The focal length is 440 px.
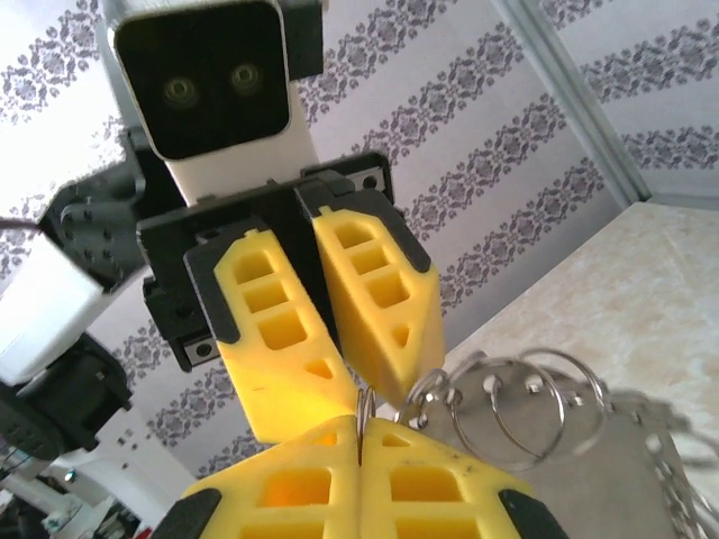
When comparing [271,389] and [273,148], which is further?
[273,148]

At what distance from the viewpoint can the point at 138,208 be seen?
22.3 centimetres

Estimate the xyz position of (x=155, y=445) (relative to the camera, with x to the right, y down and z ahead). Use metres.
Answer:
(-0.210, 0.176, 0.452)

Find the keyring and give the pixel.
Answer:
(363,405)

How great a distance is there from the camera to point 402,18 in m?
0.68

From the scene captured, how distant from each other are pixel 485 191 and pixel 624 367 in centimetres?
37.5

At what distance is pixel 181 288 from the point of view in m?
0.15

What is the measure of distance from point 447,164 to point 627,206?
33.7cm

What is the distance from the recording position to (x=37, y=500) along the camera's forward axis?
3.935 feet

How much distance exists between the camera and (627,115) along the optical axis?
67.5cm

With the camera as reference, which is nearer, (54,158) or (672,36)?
(672,36)

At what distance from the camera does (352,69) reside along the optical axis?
0.69 m

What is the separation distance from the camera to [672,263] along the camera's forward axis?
570 mm

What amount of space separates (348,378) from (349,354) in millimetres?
47

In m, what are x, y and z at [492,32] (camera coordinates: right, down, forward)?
(0.212, -0.387, 0.700)

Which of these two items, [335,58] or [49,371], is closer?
[49,371]

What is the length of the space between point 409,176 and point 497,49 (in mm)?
244

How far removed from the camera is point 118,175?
0.793 feet
